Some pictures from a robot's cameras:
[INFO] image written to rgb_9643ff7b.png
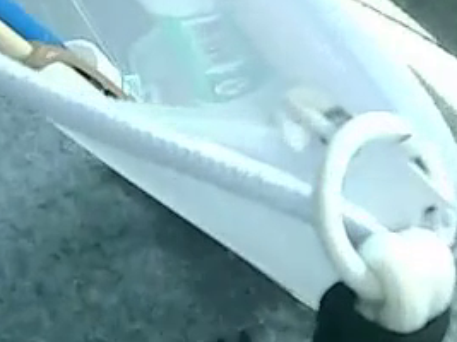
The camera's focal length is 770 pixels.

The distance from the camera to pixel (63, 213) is 30.5 centimeters.
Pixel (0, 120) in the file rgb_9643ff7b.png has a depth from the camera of 32.8 centimeters.
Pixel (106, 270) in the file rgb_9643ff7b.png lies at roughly 29.2 centimeters from the camera.
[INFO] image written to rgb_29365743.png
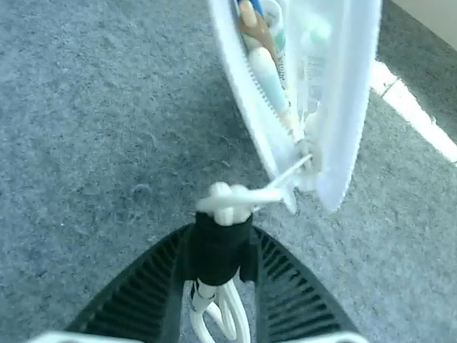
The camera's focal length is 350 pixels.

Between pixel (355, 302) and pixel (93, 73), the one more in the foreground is pixel (355, 302).
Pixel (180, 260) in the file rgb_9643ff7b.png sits 29.9 centimeters from the camera.
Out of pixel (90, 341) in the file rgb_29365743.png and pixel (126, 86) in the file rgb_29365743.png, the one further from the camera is pixel (126, 86) in the file rgb_29365743.png.
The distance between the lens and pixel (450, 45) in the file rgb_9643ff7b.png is 40.2 centimeters.
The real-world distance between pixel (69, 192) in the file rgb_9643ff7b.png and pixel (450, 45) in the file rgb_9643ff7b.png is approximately 21.5 centimeters.
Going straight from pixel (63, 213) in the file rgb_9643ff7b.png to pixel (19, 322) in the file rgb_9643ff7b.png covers 4.8 centimeters.
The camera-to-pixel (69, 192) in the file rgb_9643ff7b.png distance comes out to 31.1 centimeters.
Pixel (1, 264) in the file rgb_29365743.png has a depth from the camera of 22.2 centimeters.
